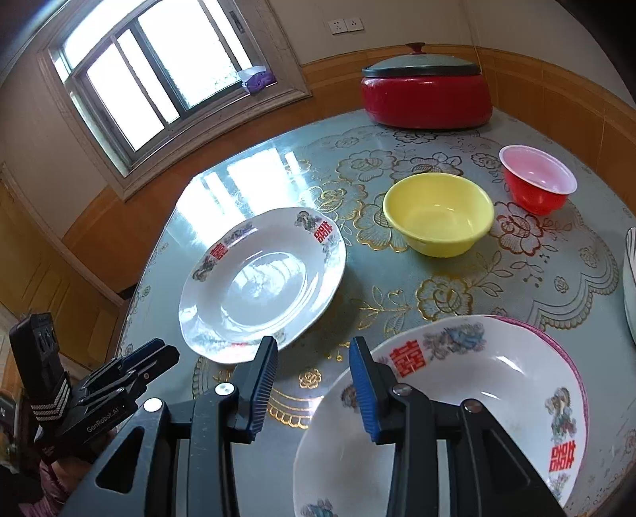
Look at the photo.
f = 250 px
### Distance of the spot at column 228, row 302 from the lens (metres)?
0.278 metres

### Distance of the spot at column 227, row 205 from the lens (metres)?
0.467 metres

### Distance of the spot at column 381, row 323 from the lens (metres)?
0.212 metres

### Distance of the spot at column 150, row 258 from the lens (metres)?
0.473 metres

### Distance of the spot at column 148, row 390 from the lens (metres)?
0.248 metres

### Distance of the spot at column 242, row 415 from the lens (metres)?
0.068 metres

